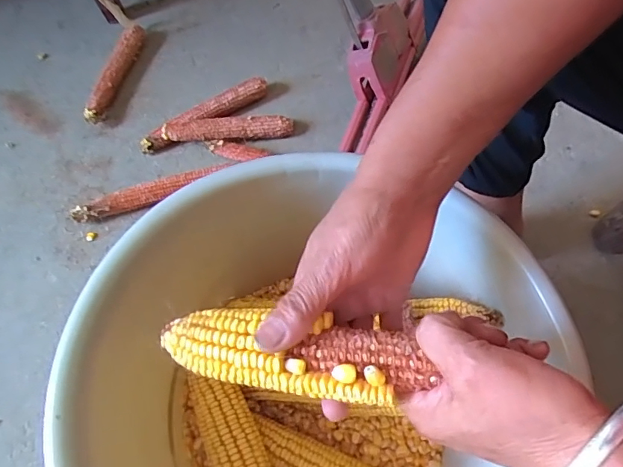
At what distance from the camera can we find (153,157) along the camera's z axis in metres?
0.739

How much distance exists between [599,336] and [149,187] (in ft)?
2.220

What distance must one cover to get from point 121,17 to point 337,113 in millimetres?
421

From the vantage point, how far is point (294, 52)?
2.777ft

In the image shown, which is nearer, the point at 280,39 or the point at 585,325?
the point at 585,325

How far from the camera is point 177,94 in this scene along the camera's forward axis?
80.6cm

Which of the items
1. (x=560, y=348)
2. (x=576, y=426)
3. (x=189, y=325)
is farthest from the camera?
(x=560, y=348)

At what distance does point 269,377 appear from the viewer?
263mm

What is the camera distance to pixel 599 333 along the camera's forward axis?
63.7 centimetres

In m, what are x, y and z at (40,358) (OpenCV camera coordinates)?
(-0.360, 0.166, 0.607)

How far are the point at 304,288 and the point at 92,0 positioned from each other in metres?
0.819

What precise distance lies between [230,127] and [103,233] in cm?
25.2

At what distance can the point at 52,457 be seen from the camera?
11.17 inches

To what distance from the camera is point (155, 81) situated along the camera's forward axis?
0.799m

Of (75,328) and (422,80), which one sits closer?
(422,80)

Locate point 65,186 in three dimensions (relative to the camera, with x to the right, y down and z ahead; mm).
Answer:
(-386, -74, 716)

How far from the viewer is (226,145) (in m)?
0.727

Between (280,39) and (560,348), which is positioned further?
(280,39)

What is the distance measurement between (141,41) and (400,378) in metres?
0.774

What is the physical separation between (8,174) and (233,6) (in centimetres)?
50.3

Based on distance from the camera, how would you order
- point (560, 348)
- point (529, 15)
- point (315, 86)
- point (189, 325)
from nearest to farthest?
1. point (529, 15)
2. point (189, 325)
3. point (560, 348)
4. point (315, 86)

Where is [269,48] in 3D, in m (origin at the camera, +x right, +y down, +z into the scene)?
(-0.078, -0.344, 0.849)

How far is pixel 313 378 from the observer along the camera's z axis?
0.845 feet
